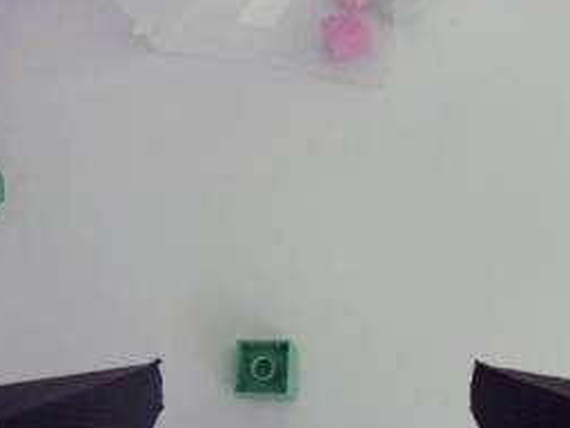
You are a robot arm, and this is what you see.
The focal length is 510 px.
Query: For a two-finger grasp, how wide is the green brick seen at x=266, y=357?
Result: approximately 4 cm
